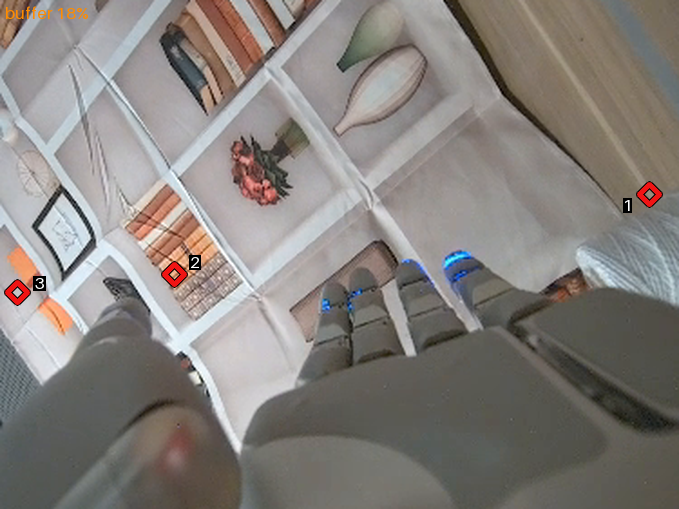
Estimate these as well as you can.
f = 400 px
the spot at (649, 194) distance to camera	389 mm
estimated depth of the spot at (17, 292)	620 mm
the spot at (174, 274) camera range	586 mm
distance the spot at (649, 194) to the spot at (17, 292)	862 mm
